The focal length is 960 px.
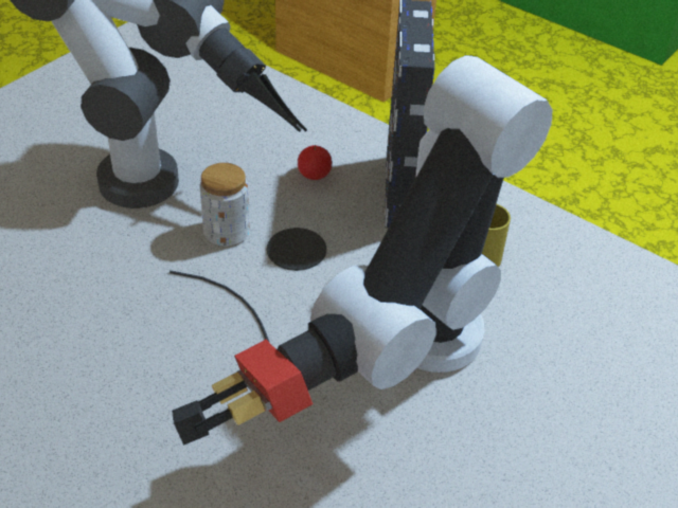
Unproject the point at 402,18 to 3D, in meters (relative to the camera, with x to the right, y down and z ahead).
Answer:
(0.097, -0.362, 1.467)

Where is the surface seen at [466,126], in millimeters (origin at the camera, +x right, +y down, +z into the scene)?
(151, -151, 1130)

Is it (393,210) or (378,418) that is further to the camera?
(393,210)

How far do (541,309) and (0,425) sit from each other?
79.7 centimetres

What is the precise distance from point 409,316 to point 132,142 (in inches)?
24.98

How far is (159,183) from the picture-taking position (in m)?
1.599

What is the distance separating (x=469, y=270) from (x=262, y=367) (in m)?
0.315

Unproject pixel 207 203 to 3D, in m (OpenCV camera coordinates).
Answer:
(-0.204, -0.078, 1.488)

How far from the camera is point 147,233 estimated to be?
1562 millimetres

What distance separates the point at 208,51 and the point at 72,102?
45.1 cm

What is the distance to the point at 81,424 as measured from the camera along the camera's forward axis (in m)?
1.289

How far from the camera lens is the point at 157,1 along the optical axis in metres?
1.445

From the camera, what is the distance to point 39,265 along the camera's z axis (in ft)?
4.927

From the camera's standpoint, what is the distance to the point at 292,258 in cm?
152.6

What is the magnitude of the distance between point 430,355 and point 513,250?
30.3 centimetres

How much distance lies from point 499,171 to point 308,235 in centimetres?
48.9

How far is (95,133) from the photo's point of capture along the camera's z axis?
174.6 cm

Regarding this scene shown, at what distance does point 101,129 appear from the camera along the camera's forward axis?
4.957ft

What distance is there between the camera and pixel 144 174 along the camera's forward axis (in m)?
1.591

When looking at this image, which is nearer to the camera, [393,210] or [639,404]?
[639,404]
